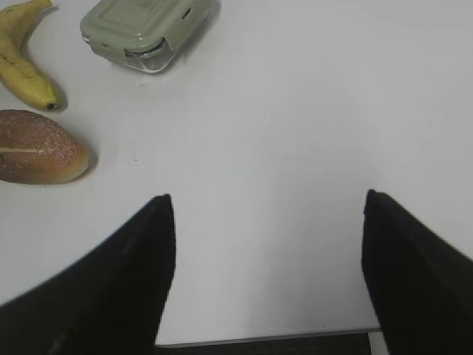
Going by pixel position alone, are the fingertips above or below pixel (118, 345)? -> Above
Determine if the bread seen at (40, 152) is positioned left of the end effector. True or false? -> True
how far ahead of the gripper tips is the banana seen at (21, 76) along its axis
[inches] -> Approximately 13.1 in
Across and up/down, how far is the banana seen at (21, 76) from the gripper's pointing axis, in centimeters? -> Left 25.3 cm and down 5.1 cm
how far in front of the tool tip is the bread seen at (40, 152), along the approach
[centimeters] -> Approximately 22.5 cm
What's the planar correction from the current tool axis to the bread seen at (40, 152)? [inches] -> Left 7.5 in and down 3.4 in
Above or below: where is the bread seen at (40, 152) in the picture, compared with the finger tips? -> Above
